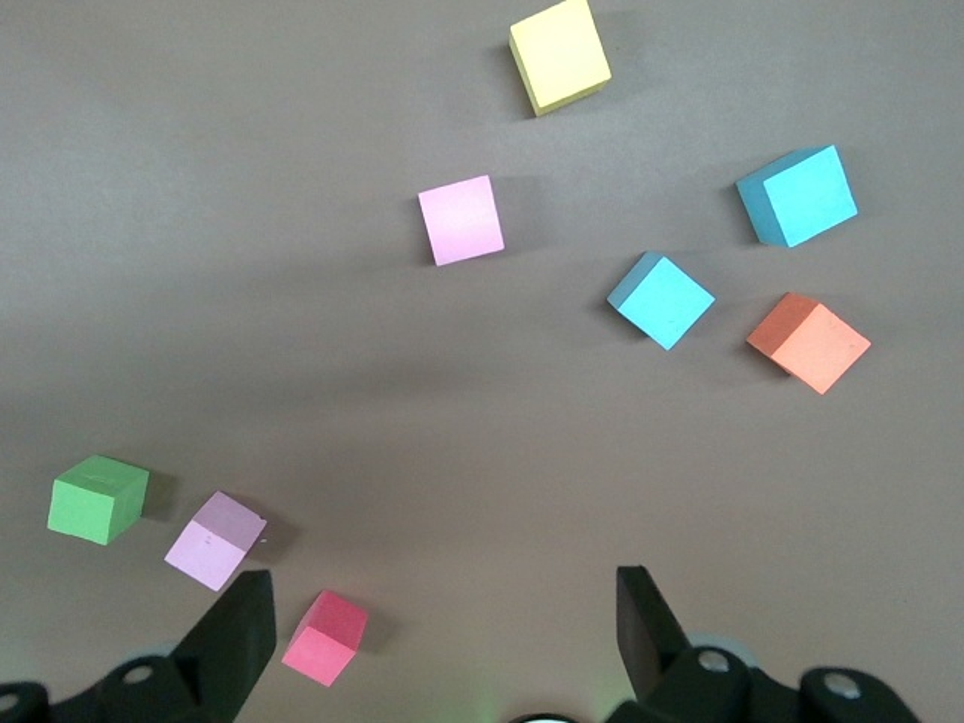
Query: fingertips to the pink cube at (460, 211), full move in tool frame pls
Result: Left by 0.7 centimetres; up by 14.7 centimetres; forward by 33.6 centimetres.
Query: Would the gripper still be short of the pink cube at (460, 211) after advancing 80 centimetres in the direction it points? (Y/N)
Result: N.
